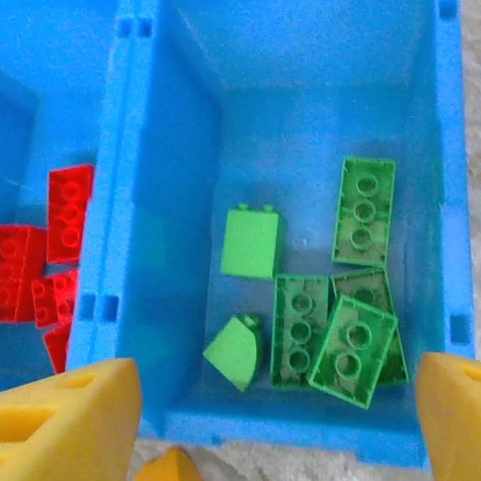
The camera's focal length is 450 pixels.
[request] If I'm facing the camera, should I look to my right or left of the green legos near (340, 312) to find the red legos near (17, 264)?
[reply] right
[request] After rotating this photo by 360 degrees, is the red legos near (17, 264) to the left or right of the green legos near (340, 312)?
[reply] left
